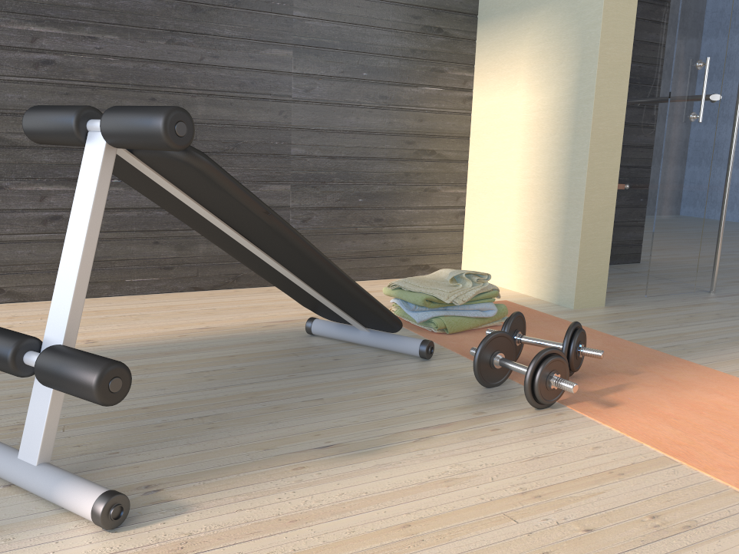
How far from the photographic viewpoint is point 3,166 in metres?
2.71

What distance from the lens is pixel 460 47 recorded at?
11.8ft

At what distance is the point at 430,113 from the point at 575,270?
1147 millimetres

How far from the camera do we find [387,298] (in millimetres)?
3163

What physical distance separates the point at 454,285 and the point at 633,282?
159 centimetres

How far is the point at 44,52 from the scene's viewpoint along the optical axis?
2.70 m

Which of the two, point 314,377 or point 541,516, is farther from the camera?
point 314,377

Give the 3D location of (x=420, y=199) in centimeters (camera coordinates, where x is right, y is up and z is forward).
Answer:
(28, 41, 364)

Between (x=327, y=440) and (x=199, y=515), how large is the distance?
1.34 ft

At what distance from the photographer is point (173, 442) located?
158 cm

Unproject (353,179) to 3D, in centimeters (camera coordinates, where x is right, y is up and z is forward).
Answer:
(-8, 49, 343)

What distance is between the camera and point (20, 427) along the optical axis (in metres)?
1.62

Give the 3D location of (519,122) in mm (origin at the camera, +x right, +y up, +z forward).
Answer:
(738, 762, 3354)

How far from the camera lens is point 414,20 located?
3426 mm

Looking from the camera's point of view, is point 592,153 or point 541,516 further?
point 592,153

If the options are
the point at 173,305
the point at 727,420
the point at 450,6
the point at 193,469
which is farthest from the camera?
the point at 450,6

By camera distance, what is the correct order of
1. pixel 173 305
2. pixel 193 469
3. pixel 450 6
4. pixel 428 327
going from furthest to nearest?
pixel 450 6, pixel 173 305, pixel 428 327, pixel 193 469

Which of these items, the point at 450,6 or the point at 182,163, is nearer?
the point at 182,163

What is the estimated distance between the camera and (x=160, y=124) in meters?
1.23

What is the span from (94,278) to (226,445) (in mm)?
1663

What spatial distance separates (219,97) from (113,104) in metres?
0.45

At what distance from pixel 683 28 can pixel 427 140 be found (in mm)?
1299

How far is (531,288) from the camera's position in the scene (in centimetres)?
334
